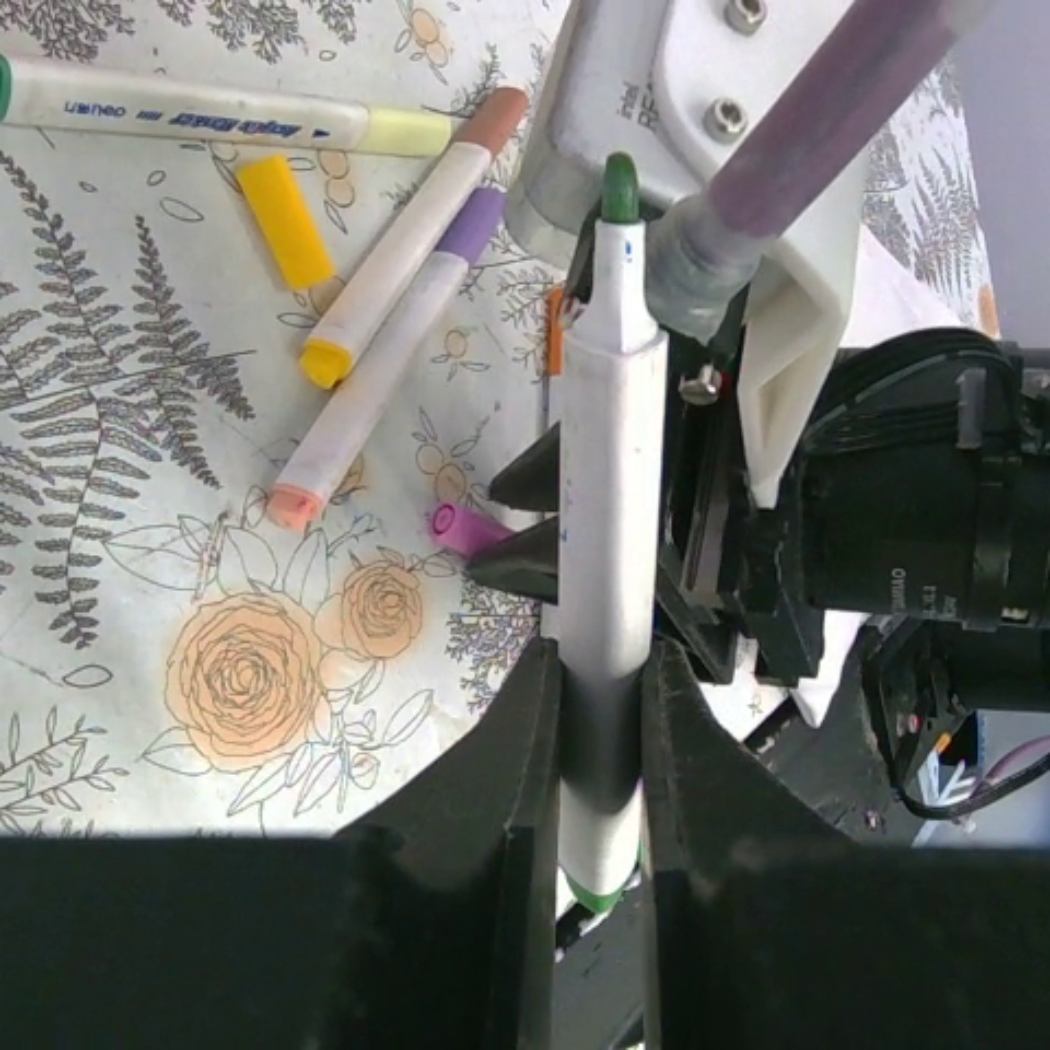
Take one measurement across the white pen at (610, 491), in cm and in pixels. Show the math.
True size ≈ 9.7 cm
Edges: (599, 909), (619, 154)
Apparent size = √((619 - 599)² + (909 - 154)²) = 755 px
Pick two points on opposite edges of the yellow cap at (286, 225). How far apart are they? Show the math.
True size ≈ 3.0 cm
Edges: (257, 162), (313, 283)
Apparent size = √((313 - 257)² + (283 - 162)²) = 133 px
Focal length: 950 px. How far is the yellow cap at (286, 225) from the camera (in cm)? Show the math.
Distance = focal length · true size / apparent size = 950 · 3.0 / 133 = 21.4 cm
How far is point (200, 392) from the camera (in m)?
0.214
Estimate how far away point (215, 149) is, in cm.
22.1
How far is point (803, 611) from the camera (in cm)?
19.9
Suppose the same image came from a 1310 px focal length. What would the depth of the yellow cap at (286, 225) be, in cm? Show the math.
Distance = focal length · true size / apparent size = 1310 · 3.0 / 133 = 29.5 cm
